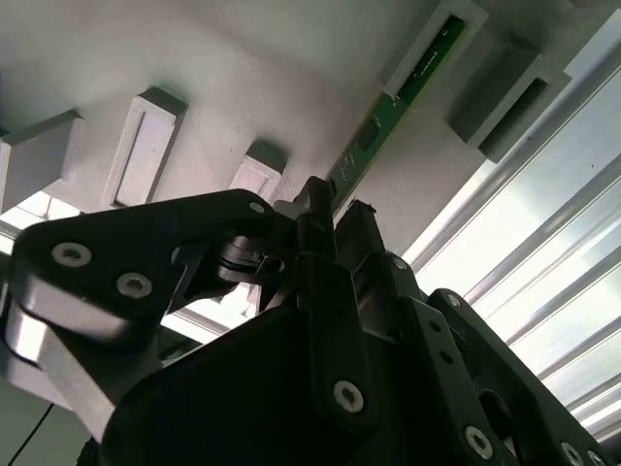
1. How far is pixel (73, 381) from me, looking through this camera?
0.07 metres
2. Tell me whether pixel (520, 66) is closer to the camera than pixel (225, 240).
Nope
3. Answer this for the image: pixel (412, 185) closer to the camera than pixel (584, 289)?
Yep
